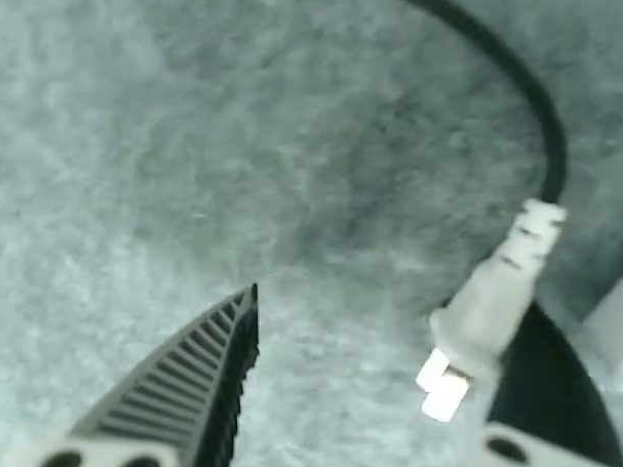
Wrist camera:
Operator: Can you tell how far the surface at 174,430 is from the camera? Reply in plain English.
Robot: The depth at the surface at 174,430 is 7.7cm.
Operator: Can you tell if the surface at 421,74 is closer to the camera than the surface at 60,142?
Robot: yep
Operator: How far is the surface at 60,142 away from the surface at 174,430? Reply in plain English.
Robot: Measured point to point, the surface at 60,142 and the surface at 174,430 are 8.6cm apart.
